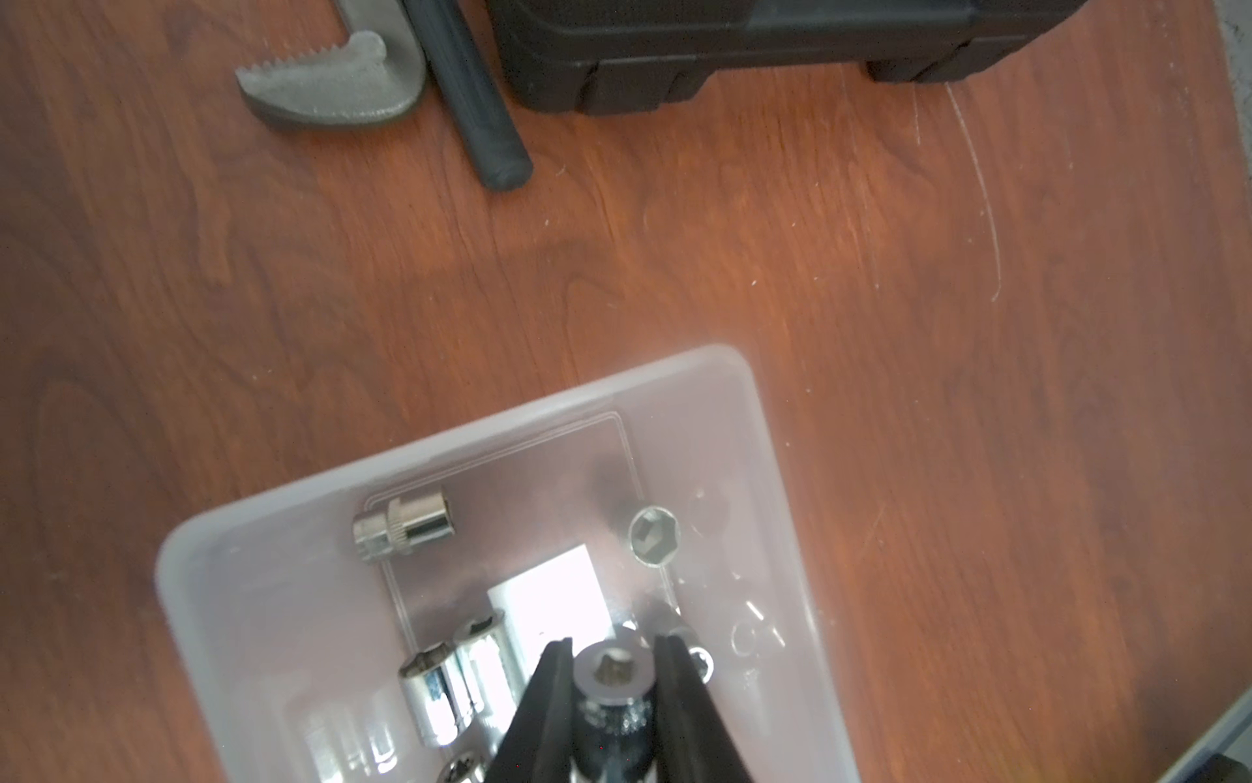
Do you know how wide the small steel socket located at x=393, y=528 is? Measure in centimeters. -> ~1.6 centimeters.
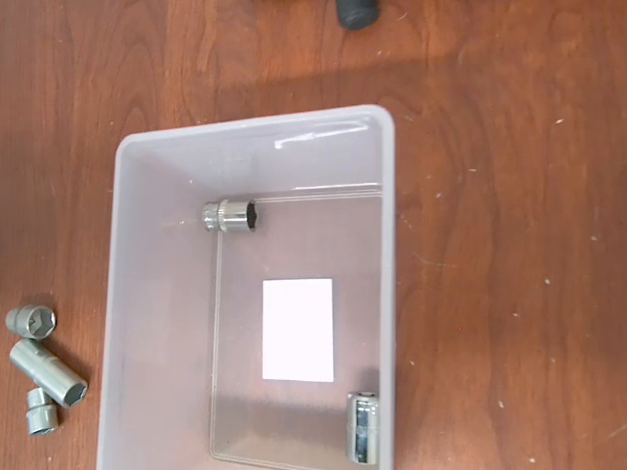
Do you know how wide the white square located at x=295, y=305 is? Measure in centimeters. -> ~3.4 centimeters.
